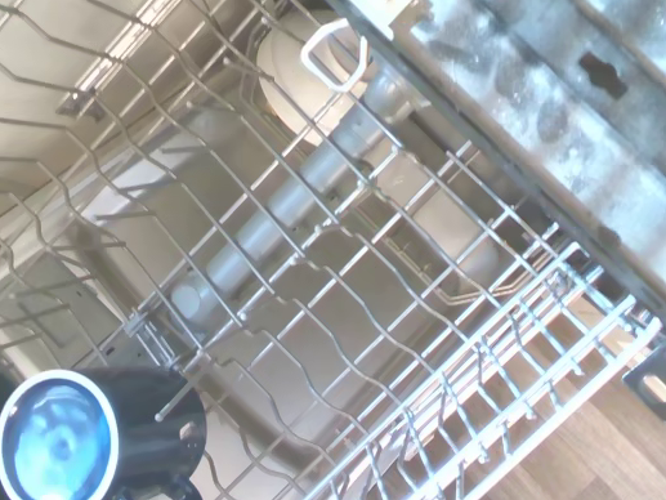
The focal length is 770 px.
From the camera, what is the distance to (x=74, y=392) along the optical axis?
452 mm

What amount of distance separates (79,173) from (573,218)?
0.528 m

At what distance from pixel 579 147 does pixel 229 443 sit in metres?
0.462

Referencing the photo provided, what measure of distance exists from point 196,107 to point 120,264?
16.4cm

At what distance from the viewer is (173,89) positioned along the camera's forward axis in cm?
69.8

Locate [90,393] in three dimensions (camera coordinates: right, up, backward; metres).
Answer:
(-0.138, -0.082, -0.447)

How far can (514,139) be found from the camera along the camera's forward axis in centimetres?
29.6

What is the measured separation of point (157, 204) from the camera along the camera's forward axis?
0.698 meters

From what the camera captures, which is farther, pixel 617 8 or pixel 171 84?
pixel 171 84

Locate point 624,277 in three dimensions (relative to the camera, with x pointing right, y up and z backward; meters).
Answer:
(0.111, -0.010, -0.293)

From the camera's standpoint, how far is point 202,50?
68.9 centimetres

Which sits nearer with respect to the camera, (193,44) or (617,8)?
(617,8)

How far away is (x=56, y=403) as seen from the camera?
0.458 meters

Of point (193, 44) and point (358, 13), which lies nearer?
point (358, 13)

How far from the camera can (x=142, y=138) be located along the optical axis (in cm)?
69.3

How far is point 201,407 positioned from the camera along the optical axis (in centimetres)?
53.7

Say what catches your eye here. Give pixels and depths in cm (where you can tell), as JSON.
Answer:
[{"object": "mug cup", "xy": [76, 449], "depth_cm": 44.8}, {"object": "rack wires", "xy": [347, 240]}]

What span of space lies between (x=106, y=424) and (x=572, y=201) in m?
0.290
